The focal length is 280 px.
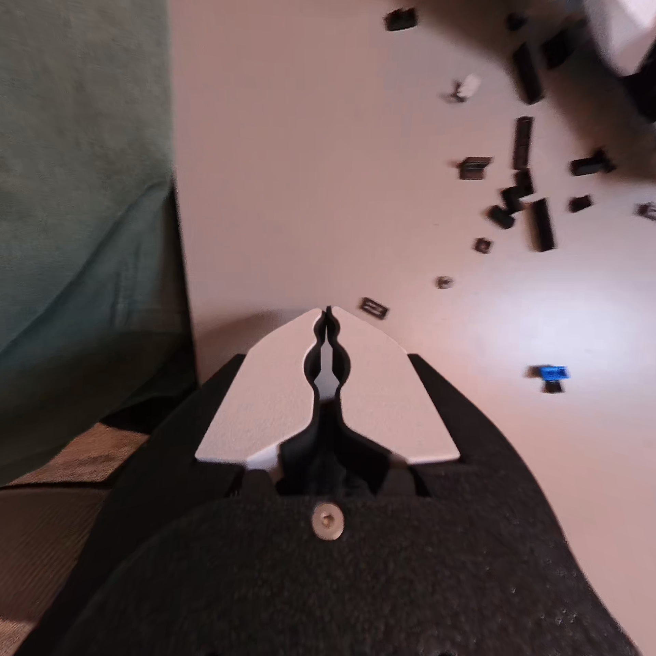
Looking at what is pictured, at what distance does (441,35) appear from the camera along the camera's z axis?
0.17 meters

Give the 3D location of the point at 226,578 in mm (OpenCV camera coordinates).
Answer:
(-16, 39, 43)

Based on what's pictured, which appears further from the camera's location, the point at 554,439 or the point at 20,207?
the point at 554,439

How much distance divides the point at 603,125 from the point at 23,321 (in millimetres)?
339

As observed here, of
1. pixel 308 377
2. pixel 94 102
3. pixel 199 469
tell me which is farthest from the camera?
pixel 94 102

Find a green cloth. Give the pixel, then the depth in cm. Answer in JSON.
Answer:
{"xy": [81, 177], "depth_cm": 11.9}

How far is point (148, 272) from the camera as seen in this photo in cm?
16.0

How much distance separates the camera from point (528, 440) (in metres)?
0.18

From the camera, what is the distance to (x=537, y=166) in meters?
0.18

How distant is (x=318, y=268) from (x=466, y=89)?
140 millimetres

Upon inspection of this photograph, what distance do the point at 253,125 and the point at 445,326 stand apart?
0.17 m

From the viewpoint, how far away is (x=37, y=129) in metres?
0.10

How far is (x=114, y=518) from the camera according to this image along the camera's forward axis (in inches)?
2.10

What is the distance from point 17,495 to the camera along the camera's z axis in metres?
0.20

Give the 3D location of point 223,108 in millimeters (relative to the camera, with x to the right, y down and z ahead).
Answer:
(-62, -129, 162)

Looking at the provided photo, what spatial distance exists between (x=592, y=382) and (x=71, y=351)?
0.32 meters

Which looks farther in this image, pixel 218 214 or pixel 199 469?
pixel 218 214

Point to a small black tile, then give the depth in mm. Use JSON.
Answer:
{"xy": [374, 309], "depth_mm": 171}

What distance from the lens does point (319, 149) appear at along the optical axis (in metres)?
0.17
